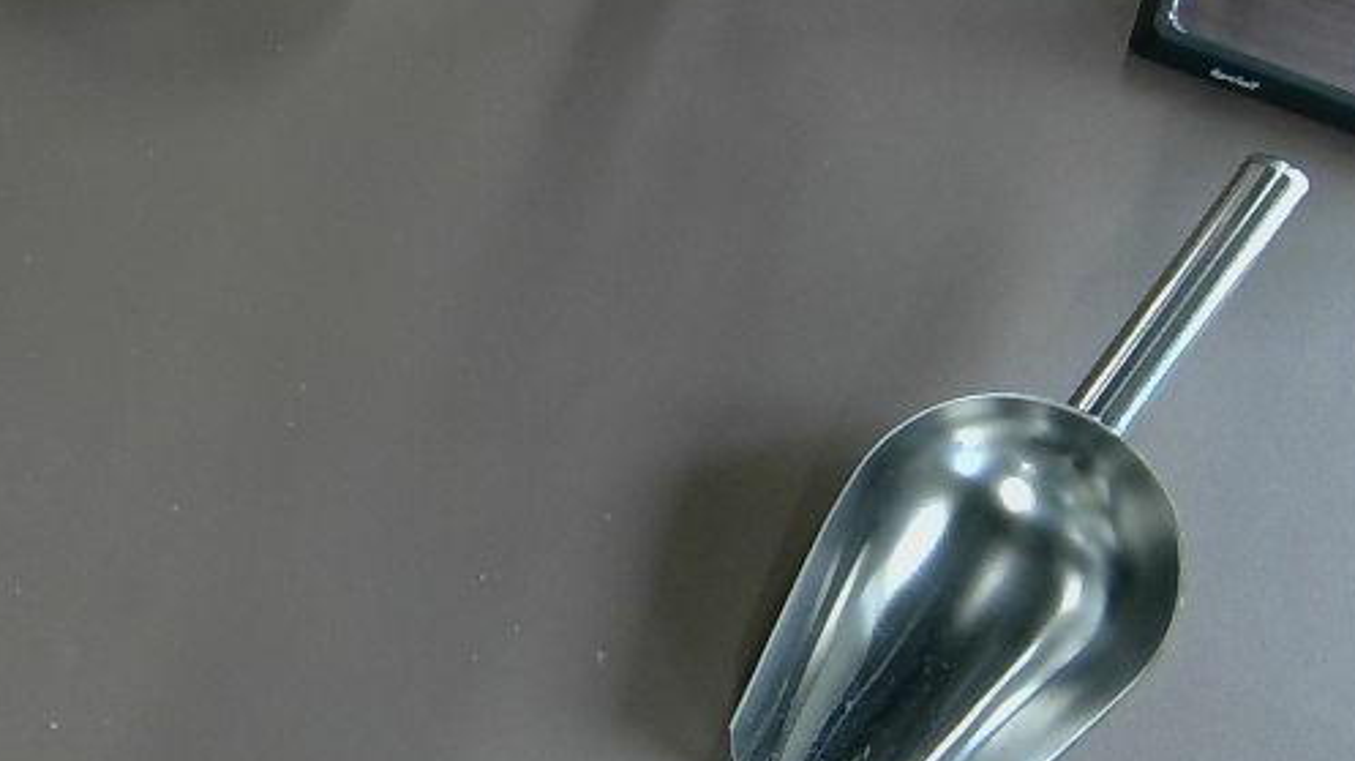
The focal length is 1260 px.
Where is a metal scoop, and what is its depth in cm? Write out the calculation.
Location: (980, 601)
Opposite edges: (902, 428), (1177, 566)
Apparent span = sqrt((1177 - 902)^2 + (566 - 428)^2) = 308 px
Actual span ≈ 8.4 cm
Distance = focal length * actual span / apparent span = 1260 * 8.4 / 308 = 34.4 cm
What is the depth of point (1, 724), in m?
0.38
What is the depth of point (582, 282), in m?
0.41
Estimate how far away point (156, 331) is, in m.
0.41
